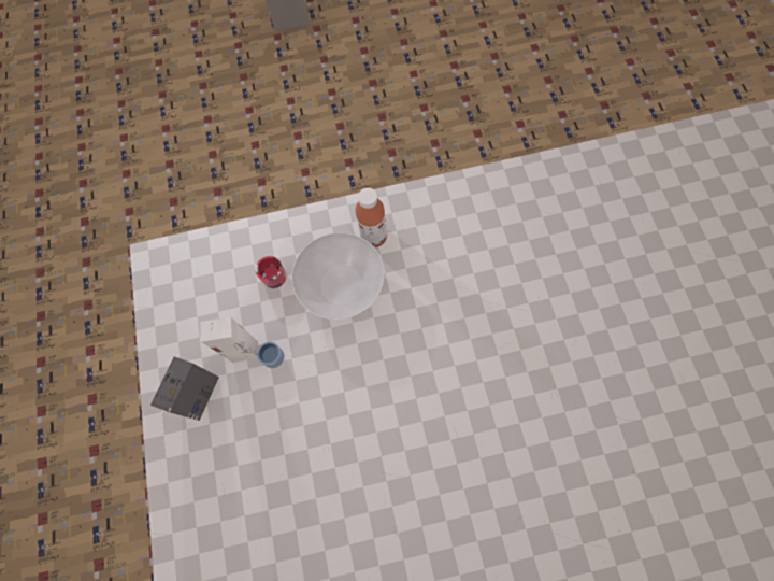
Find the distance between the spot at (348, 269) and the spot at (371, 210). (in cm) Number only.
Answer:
14.1
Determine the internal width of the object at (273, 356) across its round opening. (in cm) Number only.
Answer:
3.4
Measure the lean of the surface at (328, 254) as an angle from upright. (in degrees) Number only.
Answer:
45
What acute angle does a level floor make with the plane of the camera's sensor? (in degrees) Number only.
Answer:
20
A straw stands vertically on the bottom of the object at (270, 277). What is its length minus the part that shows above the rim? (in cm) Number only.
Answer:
3.6
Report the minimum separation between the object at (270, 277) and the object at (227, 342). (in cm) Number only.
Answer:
9.8
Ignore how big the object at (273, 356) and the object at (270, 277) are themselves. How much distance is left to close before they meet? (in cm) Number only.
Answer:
10.5
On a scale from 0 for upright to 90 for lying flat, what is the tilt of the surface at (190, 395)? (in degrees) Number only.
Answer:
0
